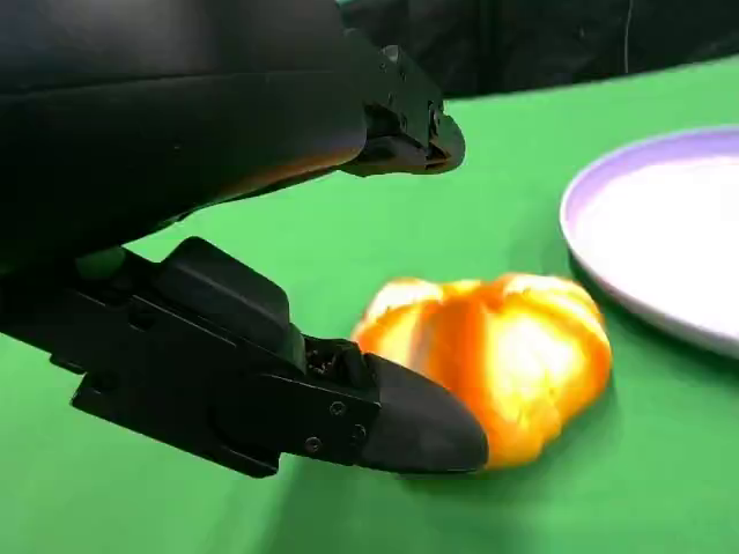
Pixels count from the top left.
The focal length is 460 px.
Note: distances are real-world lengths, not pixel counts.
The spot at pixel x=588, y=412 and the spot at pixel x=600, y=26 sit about 76.3 centimeters from each other.
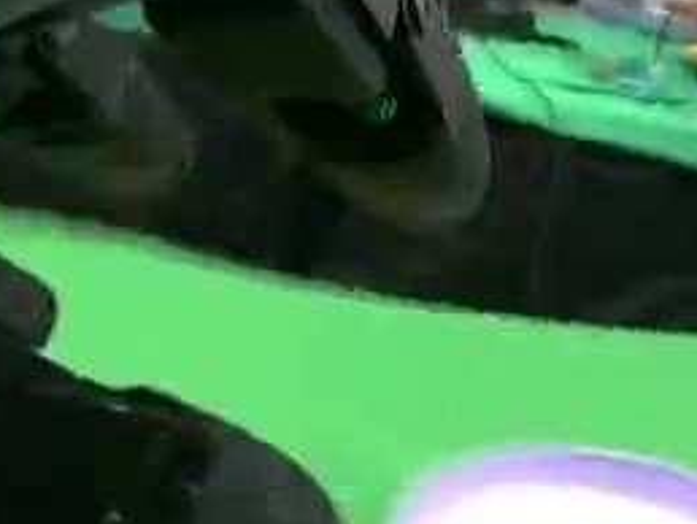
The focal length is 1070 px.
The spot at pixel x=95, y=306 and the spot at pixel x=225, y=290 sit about 8.7 centimeters from each other.
